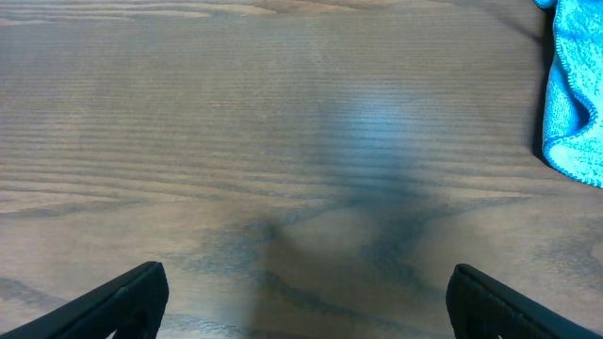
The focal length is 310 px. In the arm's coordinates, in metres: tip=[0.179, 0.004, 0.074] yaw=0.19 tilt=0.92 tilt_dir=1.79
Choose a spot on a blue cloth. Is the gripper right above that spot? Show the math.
Blue cloth: at (572, 131)
Where the gripper would land: (307, 297)
Gap right in the image: about 0.175 m
Gap up in the image: about 0.100 m
Image right, in the arm's axes = (cos(yaw), sin(yaw)) = (cos(0.19), sin(0.19)) = (0.982, 0.189)
Image up, in the arm's axes = (-sin(yaw), cos(yaw)) = (-0.189, 0.982)
Move = gap right * image right + gap up * image up = 0.175 * (0.982, 0.189) + 0.100 * (-0.189, 0.982) = (0.153, 0.131) m
New position = tip + move = (0.179, 0.004) + (0.153, 0.131) = (0.332, 0.135) m
Length of the move = sqrt(0.153^2 + 0.131^2) = 0.201 m
Lined up (within 0.02 m)? 0.201 >= 0.02, so no
